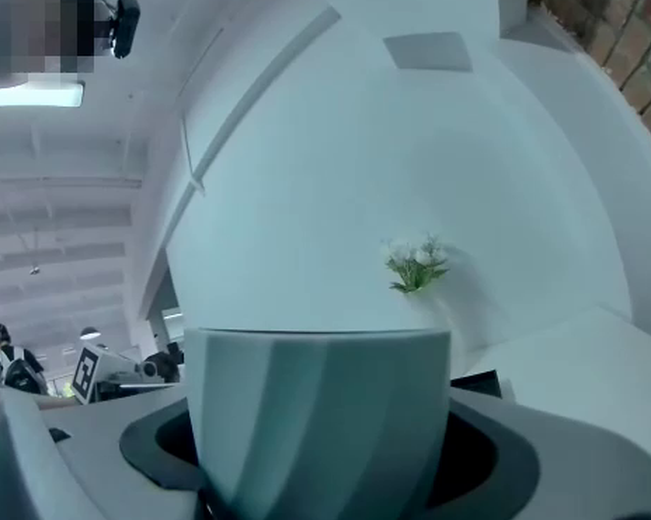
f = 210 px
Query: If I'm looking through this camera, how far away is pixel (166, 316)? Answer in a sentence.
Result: I'd estimate 172.9 inches.
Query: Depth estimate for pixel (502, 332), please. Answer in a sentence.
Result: It's 17.5 inches away.
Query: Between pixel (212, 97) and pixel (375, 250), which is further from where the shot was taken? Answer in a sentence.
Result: It's pixel (212, 97).
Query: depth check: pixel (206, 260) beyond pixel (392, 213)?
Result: yes
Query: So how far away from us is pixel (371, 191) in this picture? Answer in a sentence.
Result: It's roughly 25.3 inches from the lens.
